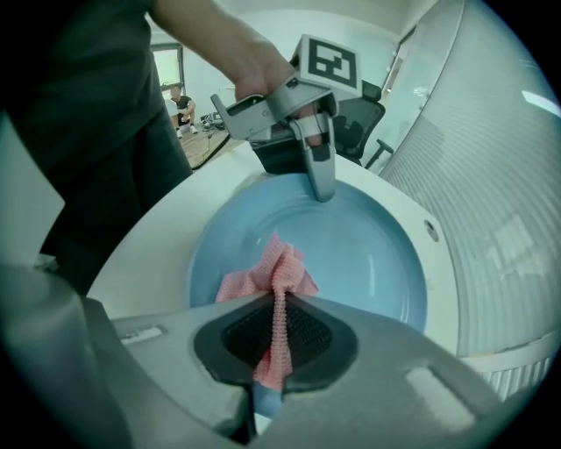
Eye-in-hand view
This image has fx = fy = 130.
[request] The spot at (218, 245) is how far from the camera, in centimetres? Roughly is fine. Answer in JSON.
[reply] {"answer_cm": 11}
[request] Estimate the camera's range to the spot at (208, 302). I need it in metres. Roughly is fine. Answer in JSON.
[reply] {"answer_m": 0.11}
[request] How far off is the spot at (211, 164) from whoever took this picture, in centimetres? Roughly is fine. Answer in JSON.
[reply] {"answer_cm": 20}
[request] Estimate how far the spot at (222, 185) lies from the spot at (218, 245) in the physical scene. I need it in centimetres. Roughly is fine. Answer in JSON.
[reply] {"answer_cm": 11}
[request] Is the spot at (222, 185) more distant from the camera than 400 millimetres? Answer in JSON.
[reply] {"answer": false}
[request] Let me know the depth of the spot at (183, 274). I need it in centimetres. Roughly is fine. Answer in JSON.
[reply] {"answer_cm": 11}
